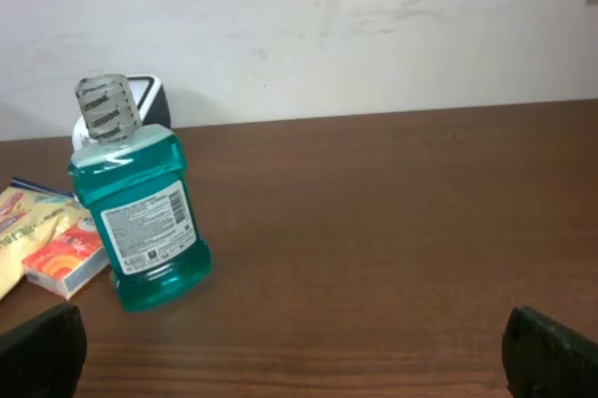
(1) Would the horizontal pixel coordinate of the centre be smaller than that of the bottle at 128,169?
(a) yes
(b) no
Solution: b
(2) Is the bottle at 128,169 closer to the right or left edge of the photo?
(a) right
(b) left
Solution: b
